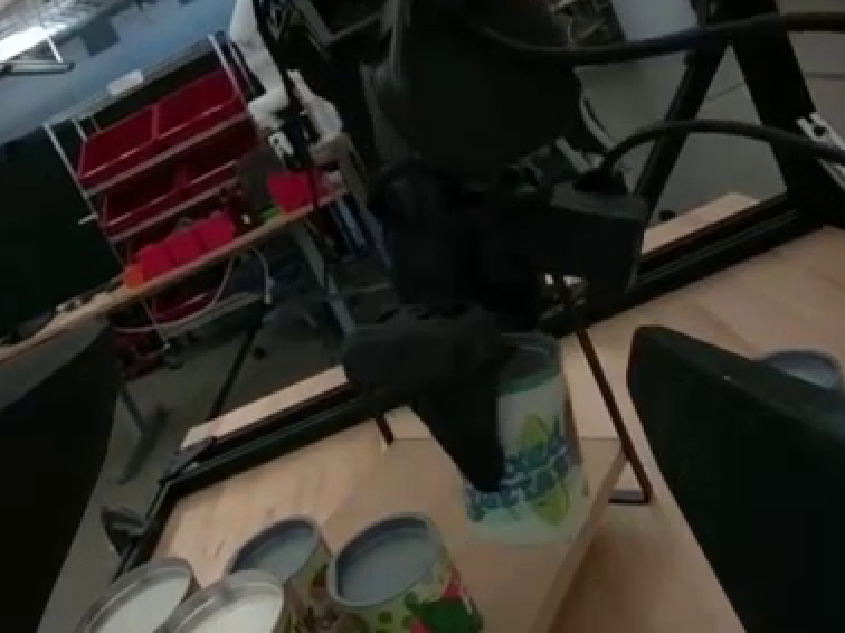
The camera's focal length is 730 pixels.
Query: From the wrist camera view, is the can seen at (394, 578) on the gripper's left side? (Y/N)
Result: N
Query: Estimate how much forward motion is left before the fingertips come level with the can seen at (394, 578). In mm, please. Digits only.
Result: 188
Query: Looking at the wrist feed, should the fingers be moved up or down to point at the can seen at (394, 578)?
Result: down
